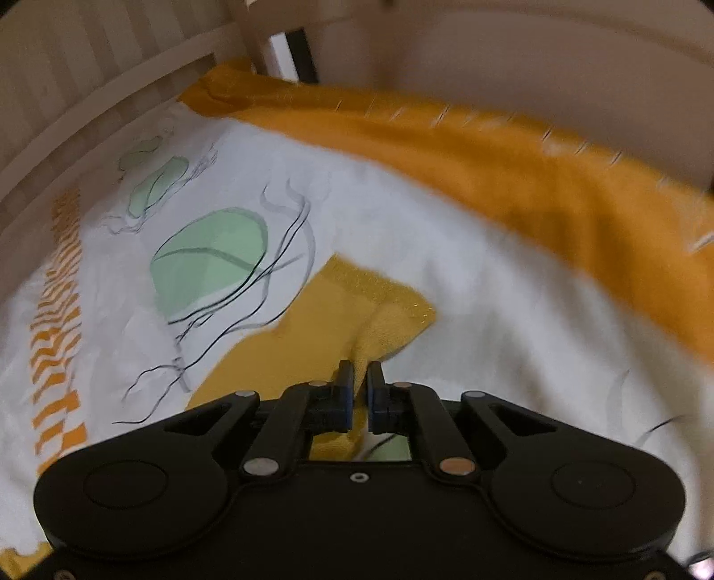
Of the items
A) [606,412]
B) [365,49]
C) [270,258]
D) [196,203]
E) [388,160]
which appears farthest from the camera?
[365,49]

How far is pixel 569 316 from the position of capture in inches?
5.28

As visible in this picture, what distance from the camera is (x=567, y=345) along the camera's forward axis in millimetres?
128

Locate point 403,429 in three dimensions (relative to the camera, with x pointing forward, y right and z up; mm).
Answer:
(94, 13, -41)

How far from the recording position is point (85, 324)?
0.760 ft

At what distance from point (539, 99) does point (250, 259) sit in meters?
0.35

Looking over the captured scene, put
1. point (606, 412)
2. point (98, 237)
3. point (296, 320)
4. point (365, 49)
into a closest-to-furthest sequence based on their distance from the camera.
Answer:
point (606, 412) < point (296, 320) < point (98, 237) < point (365, 49)

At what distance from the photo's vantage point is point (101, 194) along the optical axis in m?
0.43

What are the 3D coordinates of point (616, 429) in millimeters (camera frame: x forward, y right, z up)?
(101, 108, -57)

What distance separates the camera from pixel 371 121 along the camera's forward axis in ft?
0.87

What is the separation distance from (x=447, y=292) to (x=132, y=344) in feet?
0.72

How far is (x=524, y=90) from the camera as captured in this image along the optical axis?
30.0 centimetres

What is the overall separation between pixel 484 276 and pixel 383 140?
0.15 meters

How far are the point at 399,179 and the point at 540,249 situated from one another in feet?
0.35

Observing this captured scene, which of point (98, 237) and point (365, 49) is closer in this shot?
point (98, 237)

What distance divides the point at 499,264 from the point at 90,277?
39.2 centimetres

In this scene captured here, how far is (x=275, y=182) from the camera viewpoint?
254 millimetres

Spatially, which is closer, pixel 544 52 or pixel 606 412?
pixel 606 412

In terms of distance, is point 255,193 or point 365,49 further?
point 365,49

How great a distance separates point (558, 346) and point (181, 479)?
0.480ft

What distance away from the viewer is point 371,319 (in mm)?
163

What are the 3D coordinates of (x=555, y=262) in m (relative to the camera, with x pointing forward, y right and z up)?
(0.150, 0.100, 0.016)

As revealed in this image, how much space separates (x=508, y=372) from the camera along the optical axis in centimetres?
13.0
